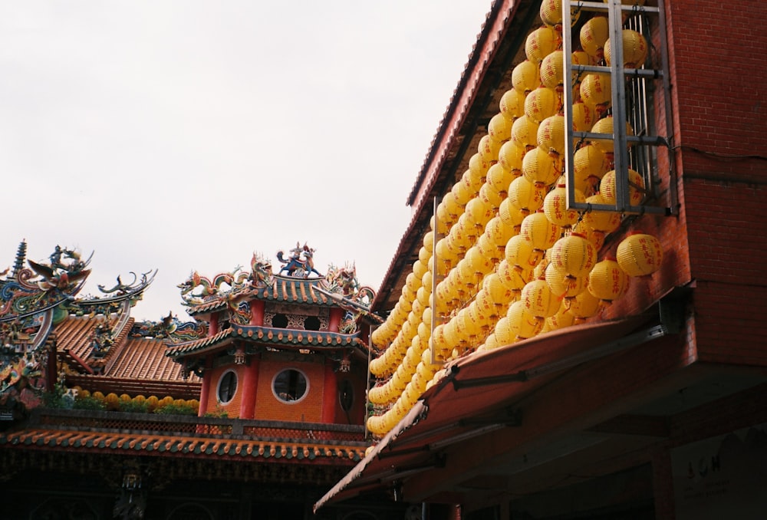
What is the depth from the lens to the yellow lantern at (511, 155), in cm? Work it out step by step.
Edges: (513, 141), (514, 173)
Actual size across the view: about 34.8 cm
Apparent size = sqrt((514 - 513)^2 + (173 - 141)^2) = 32 px
Focal length: about 760 px
Depth = focal length * actual size / apparent size = 760 * 34.8 / 32 = 826.5 cm
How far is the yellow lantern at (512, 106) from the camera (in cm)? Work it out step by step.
Edges: (512, 88), (512, 120)
Actual size across the view: about 35.1 cm
Apparent size = 120 - 88 = 32 px
Depth = focal length * actual size / apparent size = 760 * 35.1 / 32 = 833.6 cm
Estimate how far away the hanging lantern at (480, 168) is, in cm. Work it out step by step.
Edges: (470, 157), (485, 176)
Actual size across the view: about 31.1 cm
Apparent size = sqrt((485 - 470)^2 + (176 - 157)^2) = 24 px
Depth = focal length * actual size / apparent size = 760 * 31.1 / 24 = 984.8 cm
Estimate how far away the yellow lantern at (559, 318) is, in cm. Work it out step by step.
Edges: (545, 331), (570, 311)
Actual size across the view: about 29.8 cm
Apparent size = sqrt((570 - 545)^2 + (331 - 311)^2) = 32 px
Depth = focal length * actual size / apparent size = 760 * 29.8 / 32 = 707.8 cm
